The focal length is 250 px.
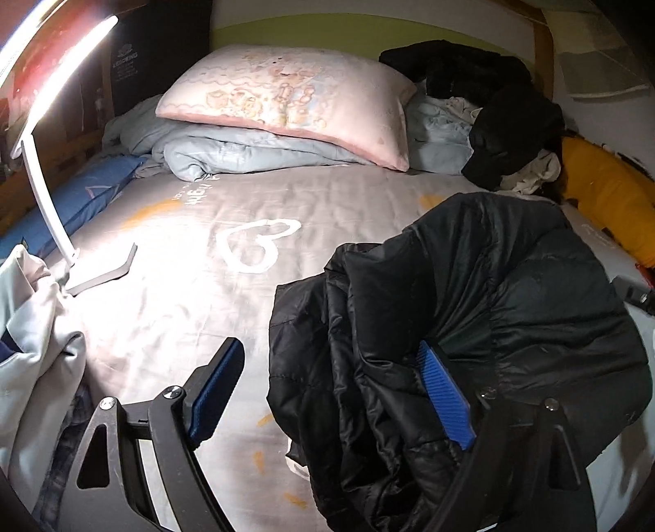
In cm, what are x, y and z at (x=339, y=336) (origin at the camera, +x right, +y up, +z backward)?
(0.6, -2.9, -11.3)

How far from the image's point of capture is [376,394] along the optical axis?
0.097m

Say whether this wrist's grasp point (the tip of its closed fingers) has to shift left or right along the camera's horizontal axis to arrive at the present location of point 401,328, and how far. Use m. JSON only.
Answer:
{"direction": "right", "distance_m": 0.034}

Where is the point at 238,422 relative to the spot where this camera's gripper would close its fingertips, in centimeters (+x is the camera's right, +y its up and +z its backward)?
(-6.0, -6.8, -1.4)

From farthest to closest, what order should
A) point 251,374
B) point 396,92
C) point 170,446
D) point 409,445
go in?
1. point 396,92
2. point 251,374
3. point 409,445
4. point 170,446

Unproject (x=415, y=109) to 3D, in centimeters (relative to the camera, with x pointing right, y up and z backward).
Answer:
(26.1, 48.2, -59.1)

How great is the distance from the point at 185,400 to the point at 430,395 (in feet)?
0.298

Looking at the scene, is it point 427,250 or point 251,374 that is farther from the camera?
point 251,374

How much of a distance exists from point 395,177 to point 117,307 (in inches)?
21.34

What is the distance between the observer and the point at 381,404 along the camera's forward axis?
0.309 ft

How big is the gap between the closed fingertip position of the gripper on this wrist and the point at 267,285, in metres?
0.144

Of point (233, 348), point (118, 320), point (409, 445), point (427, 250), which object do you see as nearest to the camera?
point (409, 445)

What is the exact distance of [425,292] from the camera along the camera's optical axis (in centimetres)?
11.8

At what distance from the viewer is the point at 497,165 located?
0.462m

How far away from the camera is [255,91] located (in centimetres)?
45.0

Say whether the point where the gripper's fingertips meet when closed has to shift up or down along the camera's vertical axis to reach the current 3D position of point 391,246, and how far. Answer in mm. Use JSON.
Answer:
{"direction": "up", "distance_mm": 48}

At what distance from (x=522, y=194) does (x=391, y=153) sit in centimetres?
37.6

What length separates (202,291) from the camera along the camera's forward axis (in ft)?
0.808

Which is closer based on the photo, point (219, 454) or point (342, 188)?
point (219, 454)

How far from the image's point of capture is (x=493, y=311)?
0.129 metres

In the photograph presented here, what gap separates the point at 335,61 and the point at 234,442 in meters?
0.712

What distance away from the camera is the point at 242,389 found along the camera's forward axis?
0.165 m

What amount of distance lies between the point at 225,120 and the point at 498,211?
60.5 centimetres

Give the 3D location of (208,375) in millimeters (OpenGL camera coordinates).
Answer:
(-43, -38, -80)

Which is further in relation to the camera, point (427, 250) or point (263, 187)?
point (263, 187)

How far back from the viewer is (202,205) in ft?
1.391

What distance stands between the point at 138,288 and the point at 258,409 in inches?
8.40
